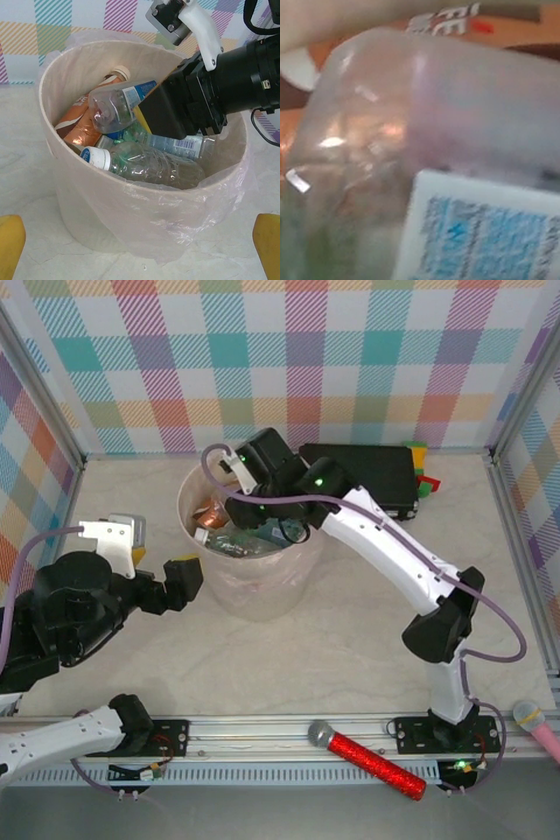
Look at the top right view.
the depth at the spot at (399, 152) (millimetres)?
Maybe 102 mm.
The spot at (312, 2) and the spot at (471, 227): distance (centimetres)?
I get 11.3 cm.
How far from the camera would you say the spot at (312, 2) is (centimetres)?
The spot at (312, 2) sits about 18.5 cm away.
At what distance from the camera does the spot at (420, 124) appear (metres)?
Estimated at 0.103 m.
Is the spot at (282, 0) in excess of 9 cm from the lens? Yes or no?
Yes
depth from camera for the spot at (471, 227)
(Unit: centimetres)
9.9 cm, roughly.
